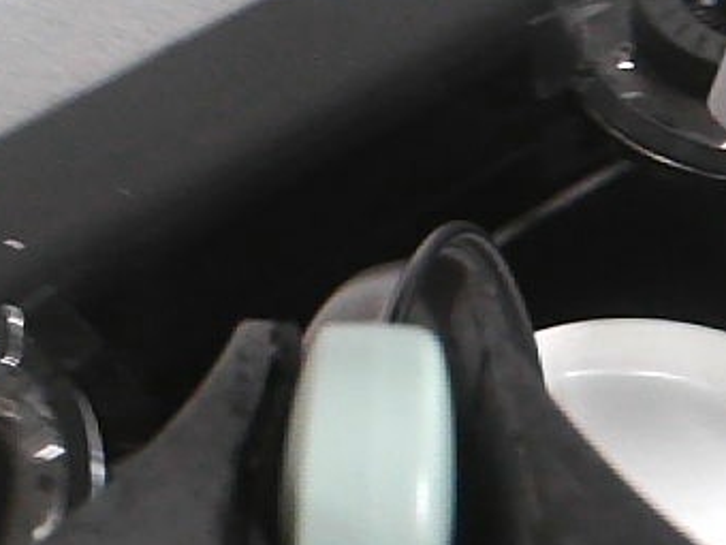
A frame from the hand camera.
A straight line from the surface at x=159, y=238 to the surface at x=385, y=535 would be 39.3 cm long.
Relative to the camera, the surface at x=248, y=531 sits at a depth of 9.0 cm.
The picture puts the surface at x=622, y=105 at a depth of 45.0 cm.
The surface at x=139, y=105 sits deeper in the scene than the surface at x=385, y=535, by 42.9 cm.
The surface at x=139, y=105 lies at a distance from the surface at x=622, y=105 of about 23.8 cm.
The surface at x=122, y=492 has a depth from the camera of 8.7 cm.
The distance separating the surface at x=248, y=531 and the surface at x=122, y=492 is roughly 1.1 cm.
